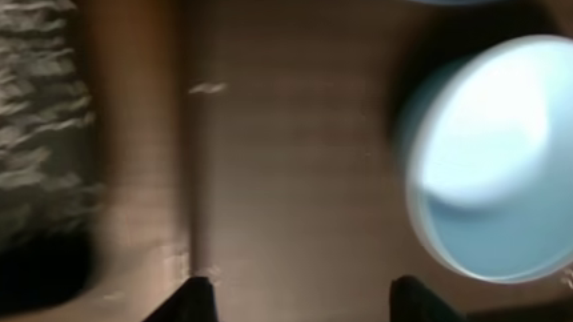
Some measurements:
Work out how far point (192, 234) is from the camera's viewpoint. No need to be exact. Around 22 centimetres.
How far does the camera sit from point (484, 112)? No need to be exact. Around 24 centimetres.
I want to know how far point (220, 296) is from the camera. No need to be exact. Around 24 centimetres.
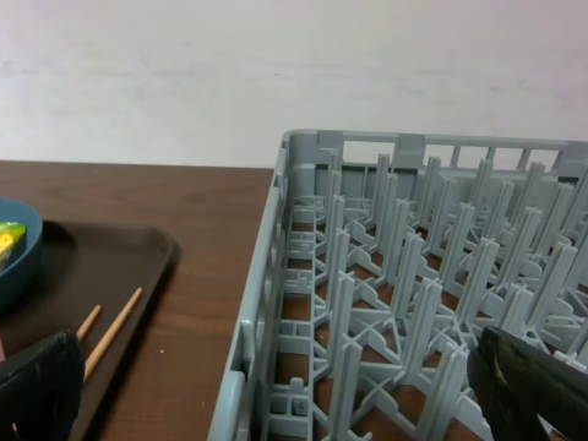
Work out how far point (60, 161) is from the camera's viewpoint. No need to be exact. Around 61 centimetres.
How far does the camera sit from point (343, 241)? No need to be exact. Around 29 centimetres.
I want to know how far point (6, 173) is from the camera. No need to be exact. Around 57 centimetres.
